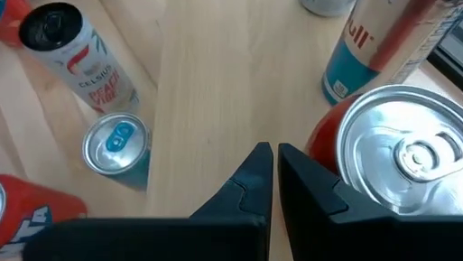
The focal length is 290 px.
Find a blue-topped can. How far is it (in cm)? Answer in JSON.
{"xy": [116, 138], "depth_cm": 23.6}
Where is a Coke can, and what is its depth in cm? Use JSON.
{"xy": [405, 146], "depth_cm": 9.9}
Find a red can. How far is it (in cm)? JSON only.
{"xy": [13, 206], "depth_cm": 22.7}
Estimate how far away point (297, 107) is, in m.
0.237
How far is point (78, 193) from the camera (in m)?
0.344
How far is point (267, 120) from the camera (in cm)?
23.1
